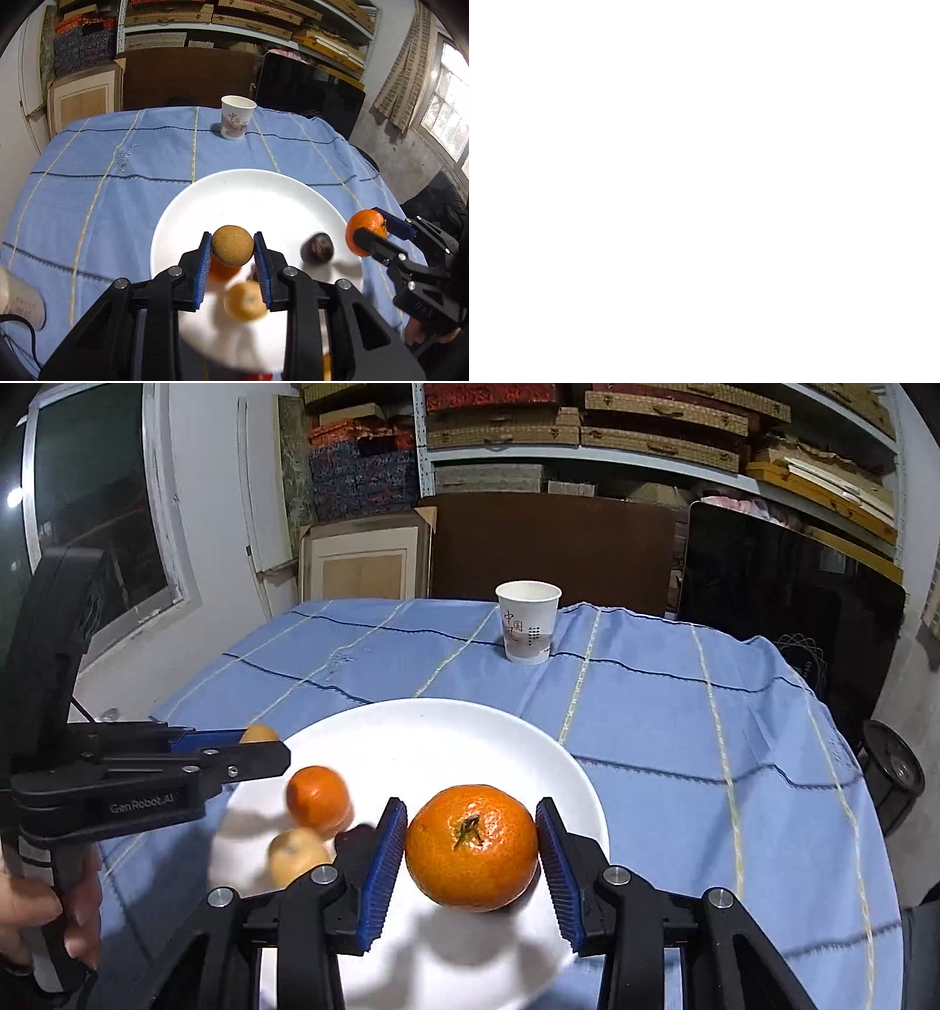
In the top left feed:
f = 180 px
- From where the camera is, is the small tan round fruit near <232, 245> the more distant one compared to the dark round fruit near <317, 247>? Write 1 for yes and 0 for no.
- 0
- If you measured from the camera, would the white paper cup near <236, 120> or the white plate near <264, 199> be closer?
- The white plate sits closer.
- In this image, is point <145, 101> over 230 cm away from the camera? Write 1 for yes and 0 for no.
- 0
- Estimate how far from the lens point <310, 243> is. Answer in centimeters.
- Depth: 20.8 cm.
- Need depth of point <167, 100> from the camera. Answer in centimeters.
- The camera is 98.8 cm from point <167, 100>.
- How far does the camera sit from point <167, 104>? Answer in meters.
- Depth: 1.000 m.
